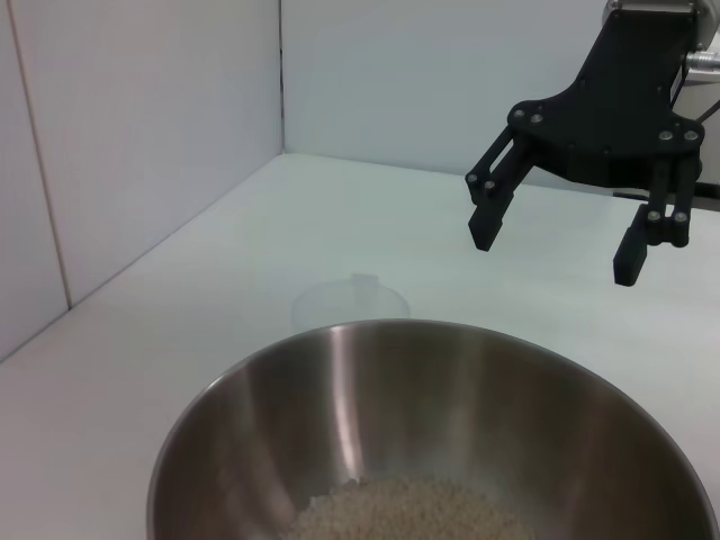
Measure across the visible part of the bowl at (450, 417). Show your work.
Real size ≈ 21.7 cm
Opposite edges: (172, 429), (664, 429)
Size in the image = 664 − 172 = 492 px
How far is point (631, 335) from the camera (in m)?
0.525
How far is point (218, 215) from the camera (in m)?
0.694
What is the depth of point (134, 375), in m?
0.470
